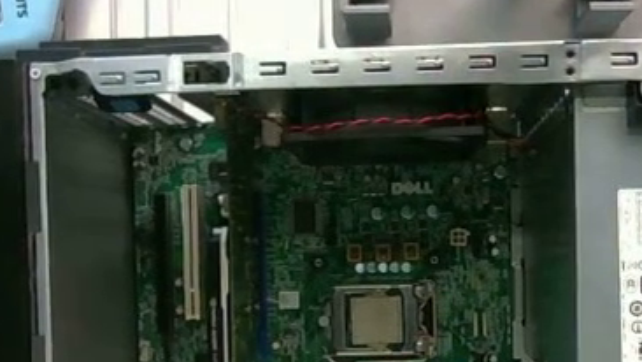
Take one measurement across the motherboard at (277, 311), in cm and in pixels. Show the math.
Actual size: about 24.2 cm
Edge pixels: (138, 314), (512, 307)
Size in pixels = sqrt((512 - 138)^2 + (314 - 307)^2) = 374 px
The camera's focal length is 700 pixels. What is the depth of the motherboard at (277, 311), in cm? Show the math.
Depth = focal length * actual size / size in pixels = 700 * 24.2 / 374 = 45.3 cm
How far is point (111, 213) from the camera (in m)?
0.417
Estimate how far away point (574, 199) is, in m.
0.308
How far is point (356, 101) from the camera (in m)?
0.300
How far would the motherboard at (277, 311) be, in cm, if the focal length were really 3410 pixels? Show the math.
Depth = focal length * actual size / size in pixels = 3410 * 24.2 / 374 = 220.6 cm
